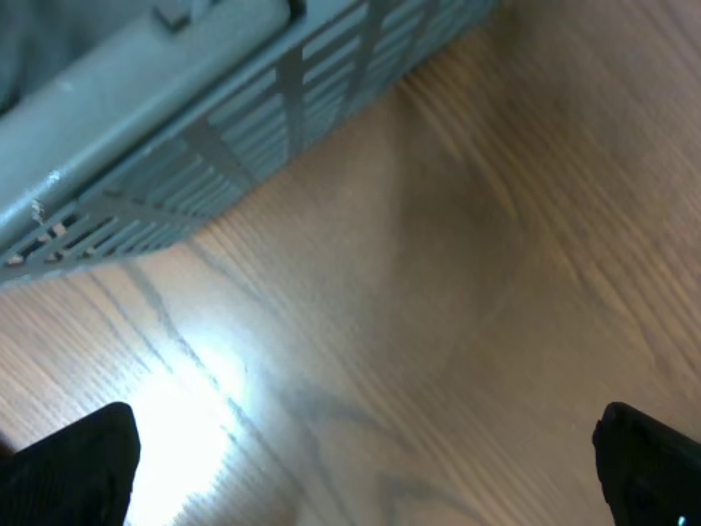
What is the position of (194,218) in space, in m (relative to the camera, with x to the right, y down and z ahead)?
(-0.089, -0.026, 0.275)

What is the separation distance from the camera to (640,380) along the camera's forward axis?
36.9 centimetres

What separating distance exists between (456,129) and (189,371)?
272mm

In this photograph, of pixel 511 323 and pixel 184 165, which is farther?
pixel 511 323

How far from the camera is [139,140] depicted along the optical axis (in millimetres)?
85

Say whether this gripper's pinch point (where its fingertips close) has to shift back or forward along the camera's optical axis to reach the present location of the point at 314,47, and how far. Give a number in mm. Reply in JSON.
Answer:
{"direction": "forward", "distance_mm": 52}

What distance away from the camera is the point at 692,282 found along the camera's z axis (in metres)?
0.374

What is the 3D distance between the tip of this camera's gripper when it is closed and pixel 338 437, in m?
0.278

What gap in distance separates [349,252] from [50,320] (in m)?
0.222

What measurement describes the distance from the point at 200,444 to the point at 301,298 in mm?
130

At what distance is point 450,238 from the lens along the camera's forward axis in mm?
363

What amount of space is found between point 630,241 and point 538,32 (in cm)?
18.2

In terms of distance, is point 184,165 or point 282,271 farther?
point 282,271

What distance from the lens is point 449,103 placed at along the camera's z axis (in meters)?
0.365

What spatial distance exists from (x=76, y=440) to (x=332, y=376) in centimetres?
28.2

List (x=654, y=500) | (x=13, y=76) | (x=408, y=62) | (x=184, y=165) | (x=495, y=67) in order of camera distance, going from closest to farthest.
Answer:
1. (x=654, y=500)
2. (x=184, y=165)
3. (x=408, y=62)
4. (x=13, y=76)
5. (x=495, y=67)

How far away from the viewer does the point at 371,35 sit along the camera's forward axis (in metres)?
0.177

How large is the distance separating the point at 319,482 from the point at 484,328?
6.73 inches

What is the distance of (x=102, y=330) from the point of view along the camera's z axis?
1.140 ft

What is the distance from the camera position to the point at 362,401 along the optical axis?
0.357 metres

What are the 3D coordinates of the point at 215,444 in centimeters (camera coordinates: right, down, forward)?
(-9.9, 13.4, 35.1)

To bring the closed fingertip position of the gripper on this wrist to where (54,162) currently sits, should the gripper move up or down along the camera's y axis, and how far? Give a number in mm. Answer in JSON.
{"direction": "up", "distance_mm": 51}

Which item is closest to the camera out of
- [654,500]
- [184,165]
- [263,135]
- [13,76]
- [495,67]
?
[654,500]

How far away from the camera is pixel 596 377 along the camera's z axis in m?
0.368

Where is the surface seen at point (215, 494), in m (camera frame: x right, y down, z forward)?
(-0.099, 0.171, 0.350)

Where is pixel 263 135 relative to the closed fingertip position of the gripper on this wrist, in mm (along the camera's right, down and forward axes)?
(-39, -89, 111)

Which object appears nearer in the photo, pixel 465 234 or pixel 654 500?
pixel 654 500
